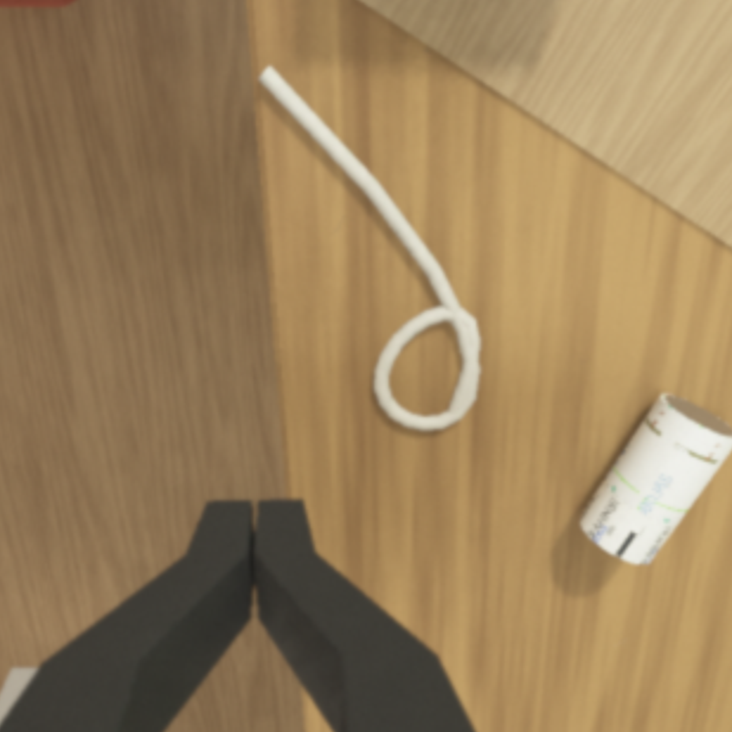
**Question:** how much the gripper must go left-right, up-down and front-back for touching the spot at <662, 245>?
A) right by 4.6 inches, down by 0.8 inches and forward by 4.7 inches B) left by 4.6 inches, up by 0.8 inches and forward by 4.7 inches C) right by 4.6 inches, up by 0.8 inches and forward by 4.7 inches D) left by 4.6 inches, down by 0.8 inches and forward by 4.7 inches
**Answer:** C

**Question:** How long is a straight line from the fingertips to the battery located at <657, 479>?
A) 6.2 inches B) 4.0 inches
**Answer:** A

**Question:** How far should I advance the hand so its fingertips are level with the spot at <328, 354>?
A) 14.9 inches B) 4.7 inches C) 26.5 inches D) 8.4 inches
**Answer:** B

